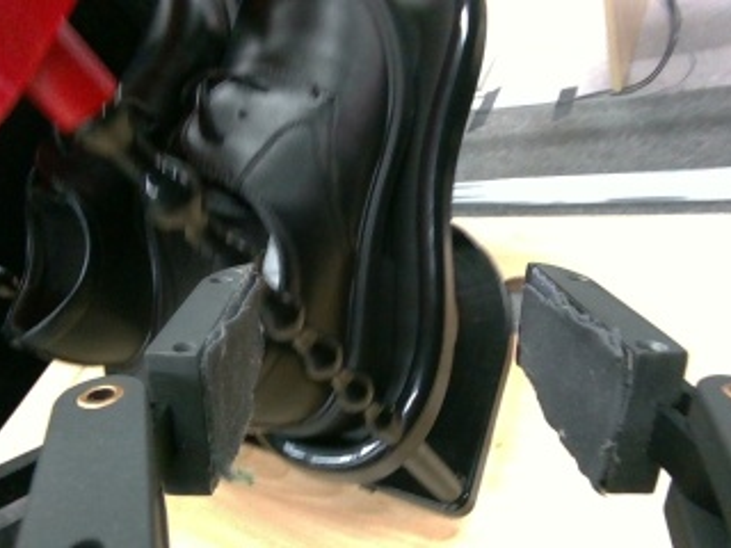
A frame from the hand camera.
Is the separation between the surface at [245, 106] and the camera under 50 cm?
yes
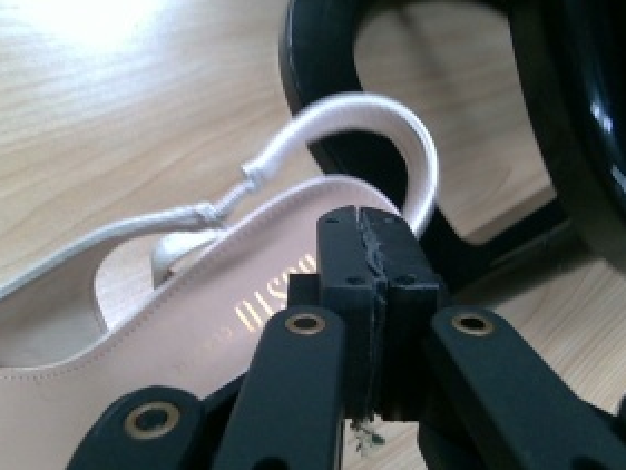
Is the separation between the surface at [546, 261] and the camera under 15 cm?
no
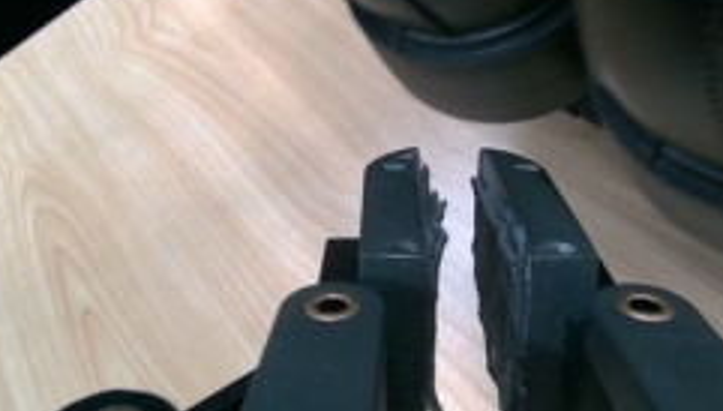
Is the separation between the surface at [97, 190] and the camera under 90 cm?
yes
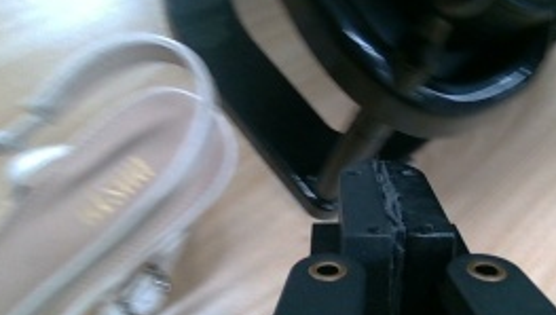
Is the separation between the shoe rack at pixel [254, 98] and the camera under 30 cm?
yes
